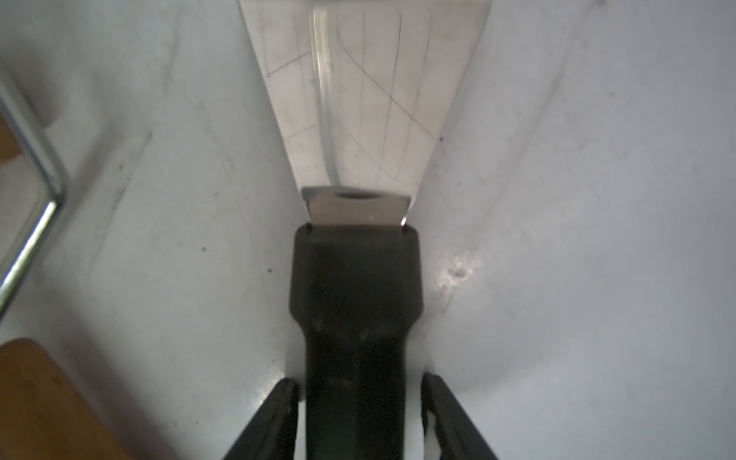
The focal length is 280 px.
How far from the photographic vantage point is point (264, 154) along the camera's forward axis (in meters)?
0.08

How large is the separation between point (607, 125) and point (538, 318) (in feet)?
0.18

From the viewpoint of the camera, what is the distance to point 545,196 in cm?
8.3

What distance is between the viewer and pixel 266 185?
0.08 meters

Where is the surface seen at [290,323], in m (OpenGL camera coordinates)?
(-0.025, -0.028, -0.089)

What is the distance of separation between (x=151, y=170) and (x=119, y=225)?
0.02m

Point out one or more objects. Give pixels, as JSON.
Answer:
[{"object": "scraper", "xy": [357, 152]}]

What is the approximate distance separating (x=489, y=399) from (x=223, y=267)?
97 mm

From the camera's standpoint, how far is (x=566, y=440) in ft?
0.34

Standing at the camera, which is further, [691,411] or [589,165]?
[691,411]

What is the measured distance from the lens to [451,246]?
0.281ft

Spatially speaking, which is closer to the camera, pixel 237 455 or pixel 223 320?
pixel 237 455

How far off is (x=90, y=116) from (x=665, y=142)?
0.15 meters

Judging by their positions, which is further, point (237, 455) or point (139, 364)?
point (139, 364)

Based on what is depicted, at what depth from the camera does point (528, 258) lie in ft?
0.29

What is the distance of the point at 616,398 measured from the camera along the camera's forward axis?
0.328 feet

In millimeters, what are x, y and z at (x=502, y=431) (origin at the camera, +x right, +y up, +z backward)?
(48, -67, -102)

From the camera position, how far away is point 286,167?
78 millimetres
